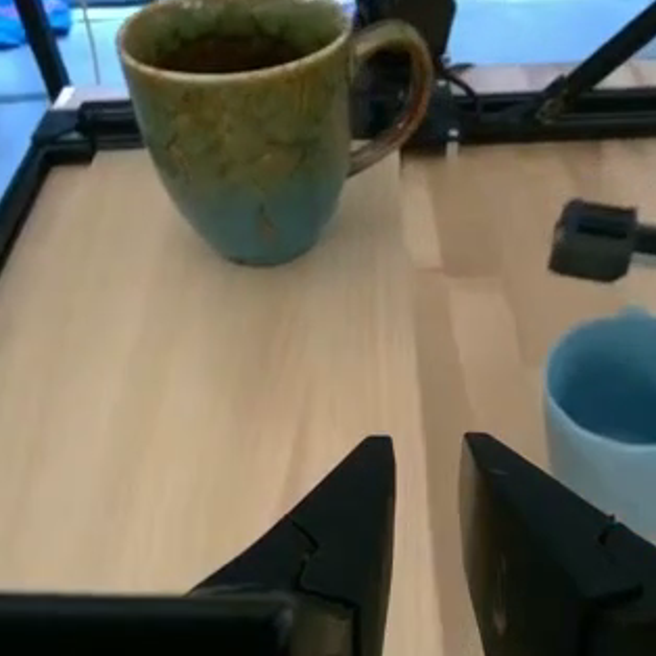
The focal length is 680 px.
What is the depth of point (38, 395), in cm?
30.5
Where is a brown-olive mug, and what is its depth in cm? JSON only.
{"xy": [247, 107], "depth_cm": 28.3}
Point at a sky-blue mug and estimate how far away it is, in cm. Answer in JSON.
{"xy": [634, 414], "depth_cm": 37.9}
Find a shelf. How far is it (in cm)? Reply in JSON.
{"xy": [172, 381], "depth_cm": 30.8}
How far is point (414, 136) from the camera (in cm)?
68.5
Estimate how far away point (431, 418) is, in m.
0.47
